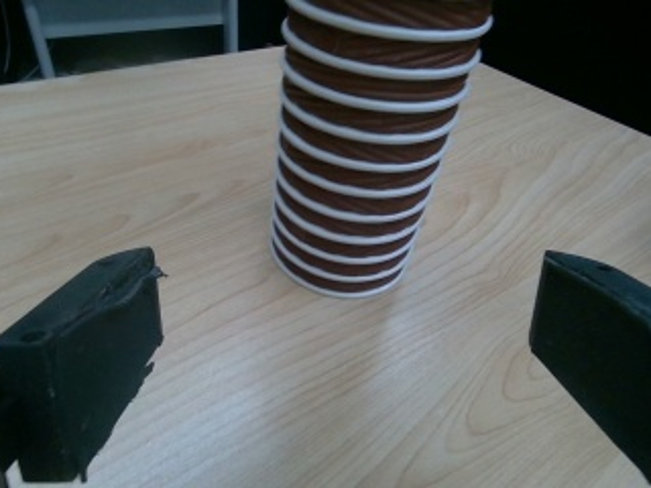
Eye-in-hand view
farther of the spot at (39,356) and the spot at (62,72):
spot at (62,72)
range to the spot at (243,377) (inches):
8.2
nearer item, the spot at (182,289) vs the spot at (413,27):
spot at (413,27)
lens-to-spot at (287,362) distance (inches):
8.5
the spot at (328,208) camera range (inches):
8.5
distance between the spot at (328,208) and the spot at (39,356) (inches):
6.6
